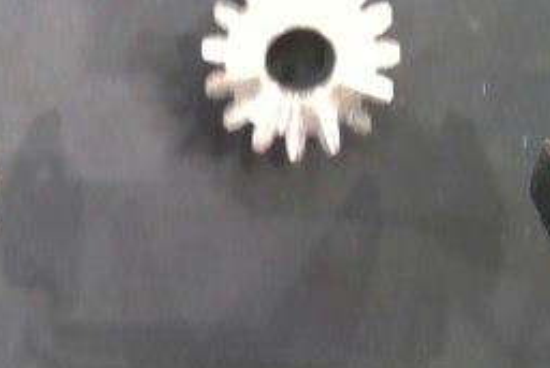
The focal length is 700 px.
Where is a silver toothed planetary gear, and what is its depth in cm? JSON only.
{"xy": [304, 54], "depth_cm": 16.8}
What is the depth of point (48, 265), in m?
0.192
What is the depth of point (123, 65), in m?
0.175
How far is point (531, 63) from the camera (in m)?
0.169
